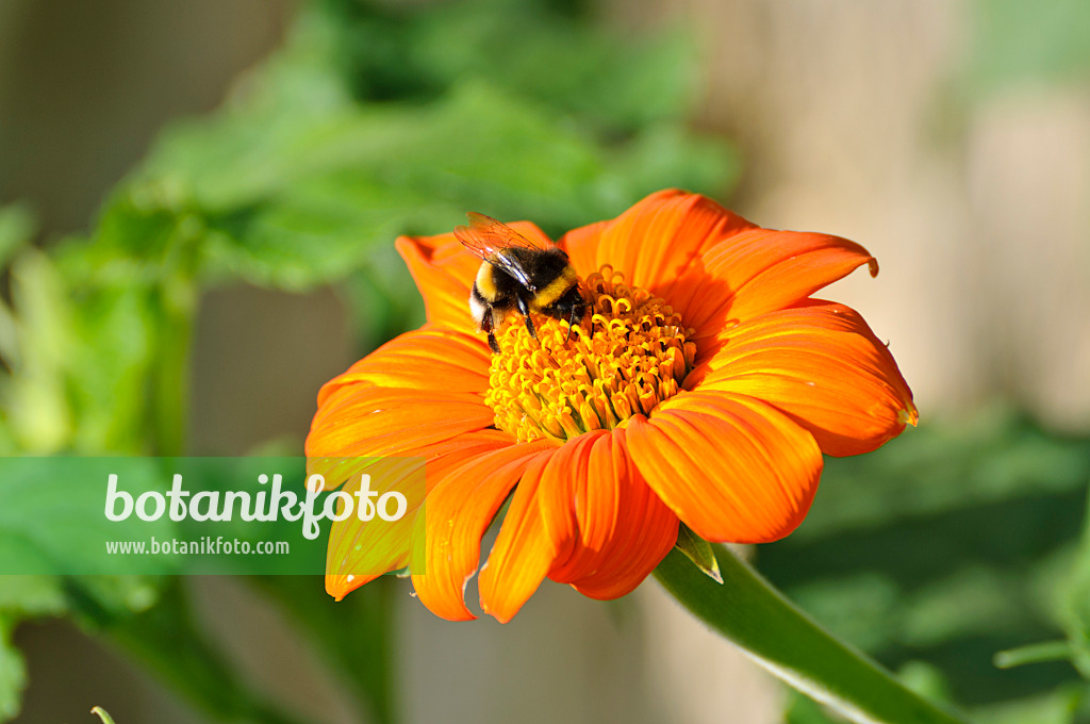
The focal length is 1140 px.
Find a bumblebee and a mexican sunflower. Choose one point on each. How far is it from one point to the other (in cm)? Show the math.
Bumblebee: pixel (517, 277), depth ≈ 13.1 cm
Mexican sunflower: pixel (611, 408), depth ≈ 13.0 cm
Difference in the image plane ≈ 1.8 cm
Depth difference = 13.1 - 13.0 = 0.1 cm
Distance = √(difference in the image plane² + depth difference²) = √(1.8² + 0.1²) = 1.8 cm
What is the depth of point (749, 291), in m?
0.12
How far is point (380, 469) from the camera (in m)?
0.12
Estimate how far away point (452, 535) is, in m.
0.11
